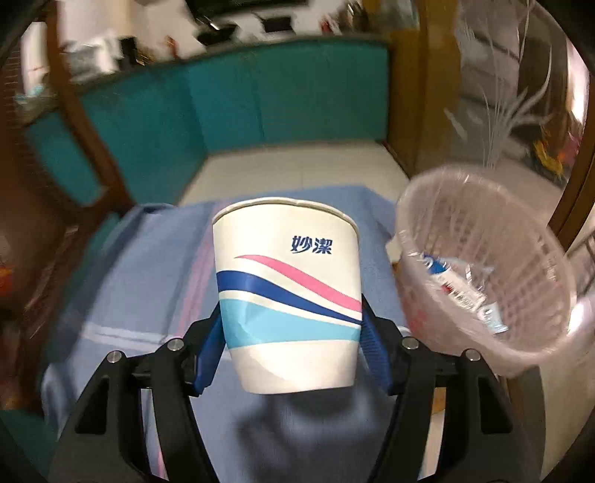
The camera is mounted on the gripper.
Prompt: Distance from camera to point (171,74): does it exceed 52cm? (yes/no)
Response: Yes

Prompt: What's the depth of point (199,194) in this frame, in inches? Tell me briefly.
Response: Point (199,194) lies at roughly 46.7in from the camera.

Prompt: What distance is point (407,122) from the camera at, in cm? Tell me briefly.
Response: The estimated depth of point (407,122) from the camera is 103.8cm.

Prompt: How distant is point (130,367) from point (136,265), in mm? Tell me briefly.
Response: Measured point to point, point (136,265) and point (130,367) are 270mm apart.

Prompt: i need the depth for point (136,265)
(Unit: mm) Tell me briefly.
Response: From the lens, point (136,265) is about 271mm away.

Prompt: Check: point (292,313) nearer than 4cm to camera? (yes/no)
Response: No

